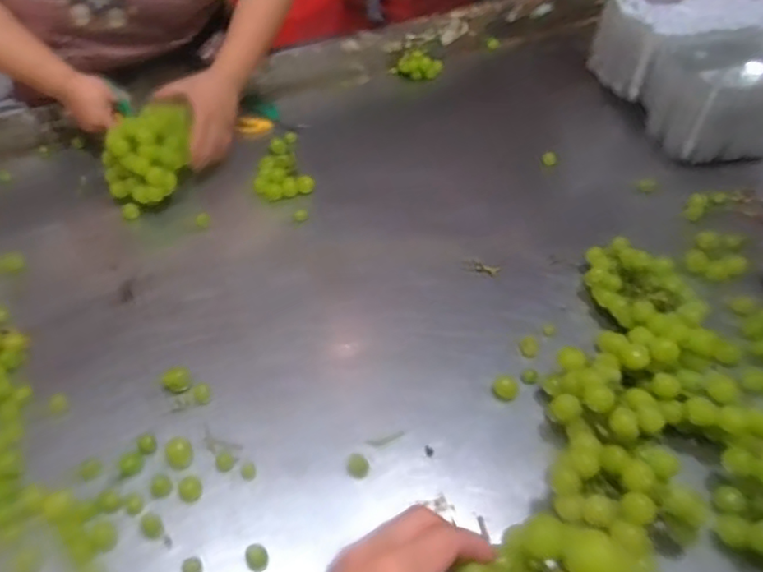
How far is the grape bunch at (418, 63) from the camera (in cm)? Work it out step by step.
Edge pixels: (392, 67), (443, 67)
Physical span ≈ 9.8 cm
Span in pixels = 443 - 392 = 51 px
Focal length ≈ 610 px
Distance from the camera = focal length × physical span / span in pixels = 610 × 9.8 / 51 = 117.2 cm
